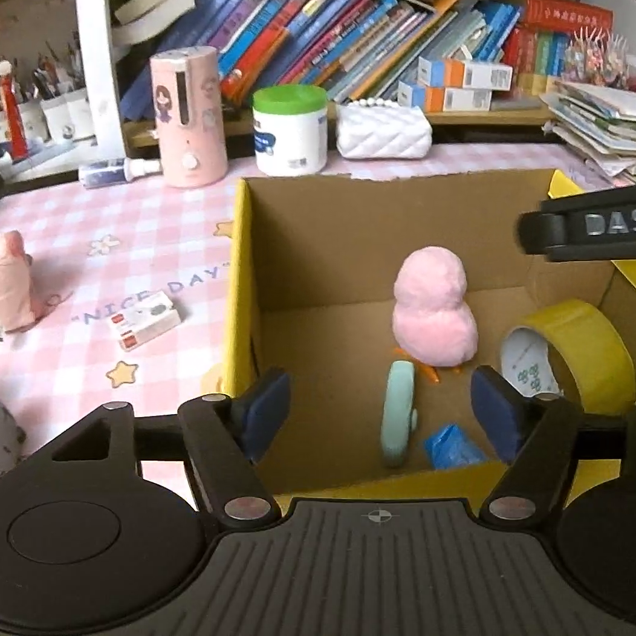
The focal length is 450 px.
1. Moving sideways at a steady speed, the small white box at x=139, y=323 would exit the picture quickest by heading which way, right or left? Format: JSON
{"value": "left"}
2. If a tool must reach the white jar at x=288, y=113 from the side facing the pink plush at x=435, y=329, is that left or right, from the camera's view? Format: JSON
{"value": "right"}
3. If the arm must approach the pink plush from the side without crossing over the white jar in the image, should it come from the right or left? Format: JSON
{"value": "right"}
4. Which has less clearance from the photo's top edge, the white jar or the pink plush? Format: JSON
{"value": "the white jar"}
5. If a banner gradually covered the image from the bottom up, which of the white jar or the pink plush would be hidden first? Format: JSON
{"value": "the pink plush"}
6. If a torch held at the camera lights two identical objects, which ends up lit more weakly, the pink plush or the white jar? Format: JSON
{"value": "the white jar"}
